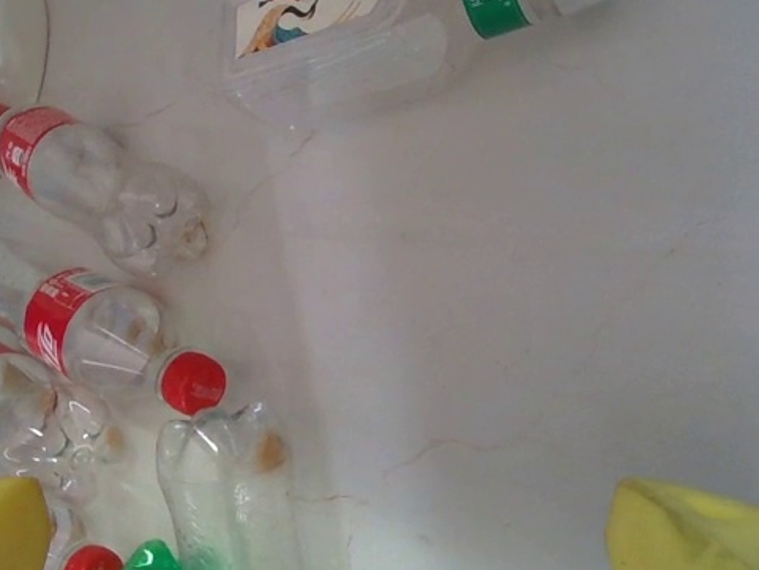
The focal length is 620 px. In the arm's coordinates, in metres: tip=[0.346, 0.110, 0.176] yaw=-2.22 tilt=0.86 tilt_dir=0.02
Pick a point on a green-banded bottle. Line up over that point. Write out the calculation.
Green-banded bottle: pixel (417, 13)
Where the gripper would land: (589, 445)
Gap right in the image ≈ -0.038 m
Gap up in the image ≈ 0.159 m
Image right, in the arm's axes = (cos(yaw), sin(yaw)) = (cos(-2.22), sin(-2.22)) = (-0.605, -0.797)
Image up, in the arm's axes = (-sin(yaw), cos(yaw)) = (0.797, -0.605)
Move = gap right × image right + gap up × image up = -0.038 × (-0.605, -0.797) + 0.159 × (0.797, -0.605) = (0.150, -0.066) m
New position = tip + move = (0.346, 0.110) + (0.150, -0.066) = (0.496, 0.044) m
Length of the move = √(0.150² + (-0.066)²) = 0.164 m
Lined up before moving (within 0.02 m)? 0.164 ≥ 0.02, so no
